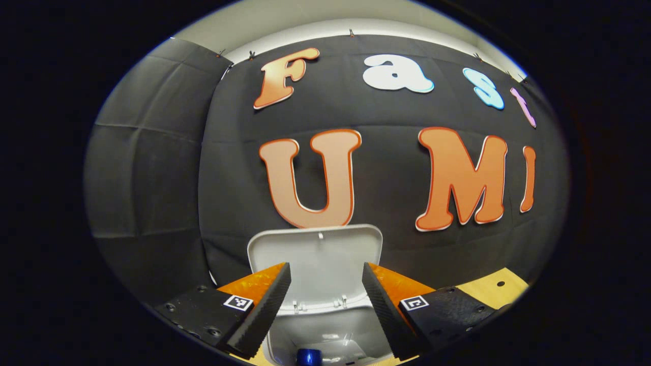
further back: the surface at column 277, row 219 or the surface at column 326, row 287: surface at column 277, row 219
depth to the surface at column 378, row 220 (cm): 44.9
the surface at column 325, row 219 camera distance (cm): 49.5
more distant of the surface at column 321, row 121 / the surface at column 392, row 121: surface at column 321, row 121
